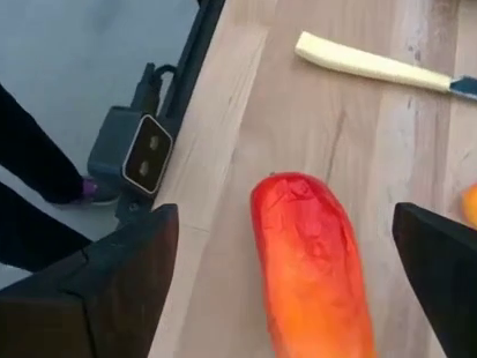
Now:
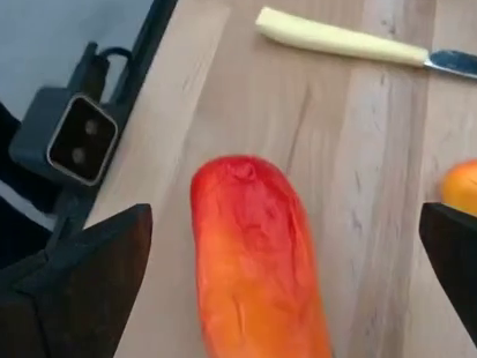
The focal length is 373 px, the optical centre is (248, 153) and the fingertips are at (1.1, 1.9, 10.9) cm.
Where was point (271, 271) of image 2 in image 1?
[328, 275]
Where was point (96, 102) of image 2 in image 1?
[157, 119]
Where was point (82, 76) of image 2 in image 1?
[143, 96]
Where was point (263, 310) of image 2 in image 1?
[323, 307]
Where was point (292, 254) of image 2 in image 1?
[345, 261]
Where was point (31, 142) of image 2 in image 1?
[107, 158]
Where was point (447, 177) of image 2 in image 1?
[468, 194]
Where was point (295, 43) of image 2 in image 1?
[333, 67]
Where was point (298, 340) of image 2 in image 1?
[353, 333]
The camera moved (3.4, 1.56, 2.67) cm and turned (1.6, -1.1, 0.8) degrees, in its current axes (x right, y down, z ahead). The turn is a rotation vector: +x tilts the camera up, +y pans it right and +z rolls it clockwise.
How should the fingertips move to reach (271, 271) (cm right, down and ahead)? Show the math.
Match in image 1: (328, 275)
Lens distortion: small
Without the rotation = (328, 275) rotated by (-1.6, 1.1, -0.8) degrees = (338, 286)
Shift in x = 338 - 271 = 67 px
Pixels from centre = 338 - 248 = 90 px
Depth = (focal length * move right - pixels from centre * move ahead) / shift = (373 * 3.4 - 90 * 2.67) / 67 = (1268.2 - 240.3) / 67 = 1027.9 / 67 = 15.3 cm
Right of the camera = (x - centre x) * depth / focal length = (271 - 248) * 15.3 / 373 = 0.9 cm
Down from the camera = (y - centre y) * depth / focal length = (271 - 153) * 15.3 / 373 = 4.8 cm
From the fingertips = (right, down, depth) - fingertips = (0.9, 4.8, 15.3) - (1.1, 1.9, 10.9) = (-0.2, 2.9, 4.4) cm
Between the fingers? no
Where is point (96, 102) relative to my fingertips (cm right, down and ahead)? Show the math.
Match in image 1: (157, 119)
Lens distortion: small
Without the rotation = (157, 119) rotated by (-1.6, 1.1, -0.8) degrees = (164, 131)
Shift in x = 164 - 96 = 68 px
Pixels from centre = 164 - 248 = -84 px
Depth = (focal length * move right - pixels from centre * move ahead) / shift = (373 * 3.4 - (-84) * 2.67) / 68 = (1268.2 - (-224.28)) / 68 = 1492.48 / 68 = 21.9 cm
Right of the camera = (x - centre x) * depth / focal length = (96 - 248) * 21.9 / 373 = -8.9 cm
Down from the camera = (y - centre y) * depth / focal length = (102 - 153) * 21.9 / 373 = -3.0 cm
From the fingertips = (right, down, depth) - fingertips = (-8.9, -3.0, 21.9) - (1.1, 1.9, 10.9) = (-10.0, -4.9, 11.0) cm
Between the fingers? no
